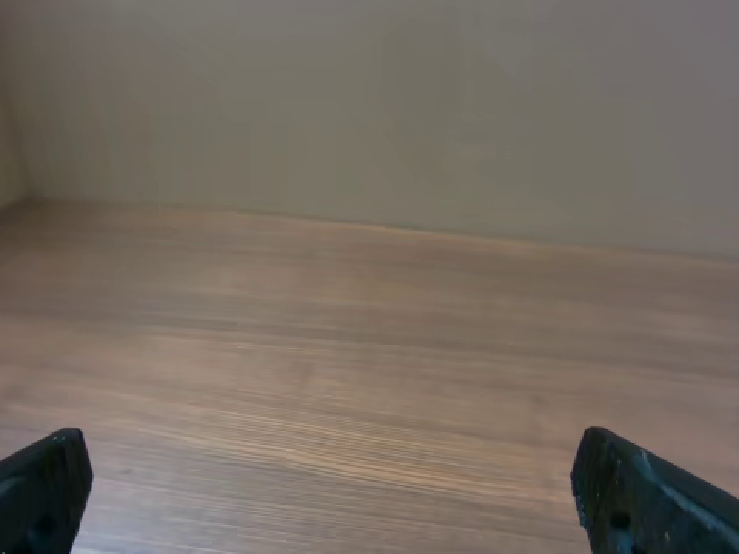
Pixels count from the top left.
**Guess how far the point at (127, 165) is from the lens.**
About 0.652 m.

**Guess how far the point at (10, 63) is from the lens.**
About 0.606 m.

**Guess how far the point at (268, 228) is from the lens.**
About 0.621 m.

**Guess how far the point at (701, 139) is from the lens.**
About 0.555 m.

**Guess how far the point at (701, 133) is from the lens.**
About 0.552 m.

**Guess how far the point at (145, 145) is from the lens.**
About 0.634 m.

